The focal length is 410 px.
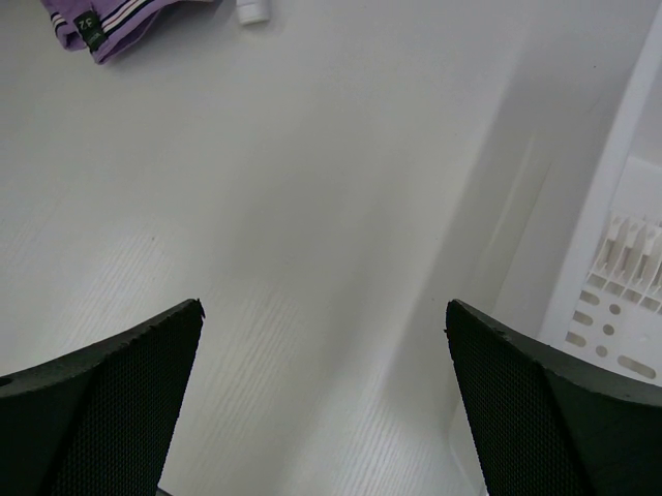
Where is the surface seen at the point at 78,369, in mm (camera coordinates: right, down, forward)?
(-52, 24, 83)

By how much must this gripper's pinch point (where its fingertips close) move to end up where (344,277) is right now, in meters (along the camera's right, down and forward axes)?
(0.016, 0.003, 0.210)

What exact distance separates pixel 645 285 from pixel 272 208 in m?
0.322

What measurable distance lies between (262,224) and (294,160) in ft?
0.225

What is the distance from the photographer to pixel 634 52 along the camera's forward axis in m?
0.399

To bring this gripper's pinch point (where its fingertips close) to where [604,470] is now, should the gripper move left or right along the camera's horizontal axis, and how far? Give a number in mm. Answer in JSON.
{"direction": "right", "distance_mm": 49}

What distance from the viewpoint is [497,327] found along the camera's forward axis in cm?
11.5

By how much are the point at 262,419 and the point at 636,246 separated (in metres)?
0.344

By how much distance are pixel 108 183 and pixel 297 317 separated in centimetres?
22.2

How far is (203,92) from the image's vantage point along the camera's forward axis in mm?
401

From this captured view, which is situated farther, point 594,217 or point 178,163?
point 178,163

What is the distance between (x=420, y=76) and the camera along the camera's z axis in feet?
1.307

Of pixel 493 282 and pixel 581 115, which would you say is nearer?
pixel 493 282

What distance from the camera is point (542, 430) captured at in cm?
8.3

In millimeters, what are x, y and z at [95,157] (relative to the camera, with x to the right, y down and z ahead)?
(-228, -91, 389)

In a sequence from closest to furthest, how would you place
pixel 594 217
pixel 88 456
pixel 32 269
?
pixel 88 456 → pixel 594 217 → pixel 32 269

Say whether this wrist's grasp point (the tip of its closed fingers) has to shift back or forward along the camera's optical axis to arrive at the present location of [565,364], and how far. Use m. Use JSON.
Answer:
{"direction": "back", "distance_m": 0.060}

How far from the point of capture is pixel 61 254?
0.369m

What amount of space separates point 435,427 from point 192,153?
32.9cm

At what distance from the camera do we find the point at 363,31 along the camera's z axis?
41.1 cm

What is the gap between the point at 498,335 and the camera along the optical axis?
0.352 feet

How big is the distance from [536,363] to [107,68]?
0.472m

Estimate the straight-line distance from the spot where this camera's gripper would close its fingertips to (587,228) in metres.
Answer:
0.139

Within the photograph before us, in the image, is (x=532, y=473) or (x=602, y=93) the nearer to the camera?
(x=532, y=473)

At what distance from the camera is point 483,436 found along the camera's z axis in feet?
0.374

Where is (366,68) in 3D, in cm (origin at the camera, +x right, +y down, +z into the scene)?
(3.6, -18.2, 40.2)

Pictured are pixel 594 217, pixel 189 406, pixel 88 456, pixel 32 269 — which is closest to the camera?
pixel 88 456
